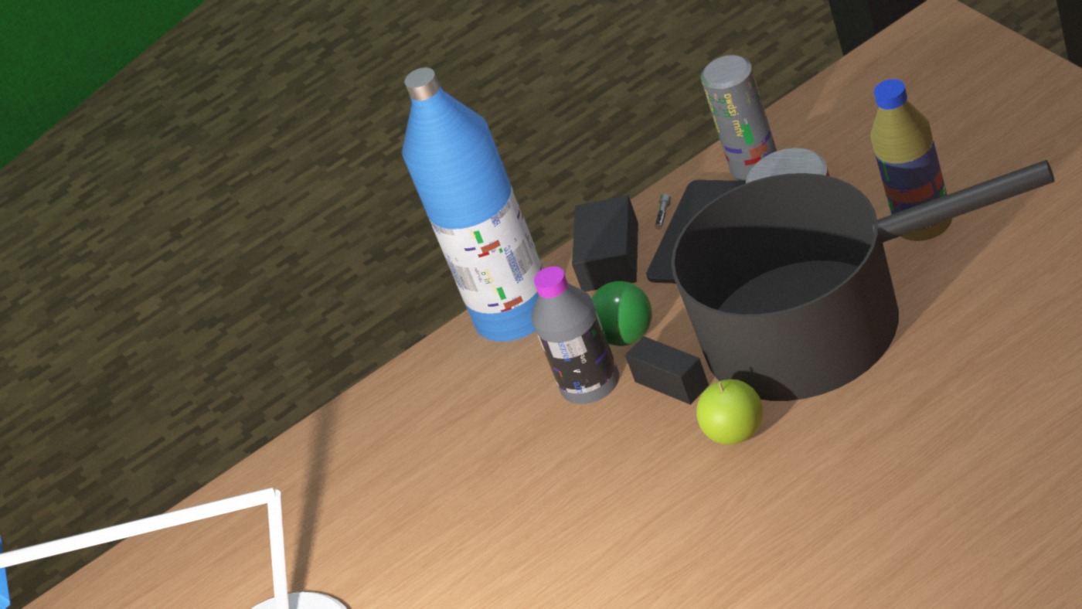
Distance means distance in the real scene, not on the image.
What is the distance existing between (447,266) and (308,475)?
1.704 metres

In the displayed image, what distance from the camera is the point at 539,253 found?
4236mm

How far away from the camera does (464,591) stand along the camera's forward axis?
7.920 ft

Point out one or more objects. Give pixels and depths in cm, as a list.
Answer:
- bolt [662,210]: 272.2 cm
- ball [623,312]: 255.5 cm

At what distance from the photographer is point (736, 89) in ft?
8.675

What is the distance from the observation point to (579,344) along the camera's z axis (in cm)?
250.3

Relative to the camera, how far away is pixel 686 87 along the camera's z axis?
14.590 ft

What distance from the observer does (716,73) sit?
2659 millimetres

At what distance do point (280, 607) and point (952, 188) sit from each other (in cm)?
80.3

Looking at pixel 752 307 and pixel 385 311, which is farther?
pixel 385 311

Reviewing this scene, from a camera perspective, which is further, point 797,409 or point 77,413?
point 77,413

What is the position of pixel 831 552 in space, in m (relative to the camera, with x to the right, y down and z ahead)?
(0.258, 0.221, 2.317)

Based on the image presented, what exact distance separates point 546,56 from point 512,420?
214.0cm

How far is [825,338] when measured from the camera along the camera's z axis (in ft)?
7.952

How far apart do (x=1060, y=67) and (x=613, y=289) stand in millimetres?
547

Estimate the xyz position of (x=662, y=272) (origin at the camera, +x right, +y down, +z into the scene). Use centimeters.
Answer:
(12.4, -3.3, 265.1)

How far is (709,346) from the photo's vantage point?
2.483 m

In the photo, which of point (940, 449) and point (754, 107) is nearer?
point (940, 449)
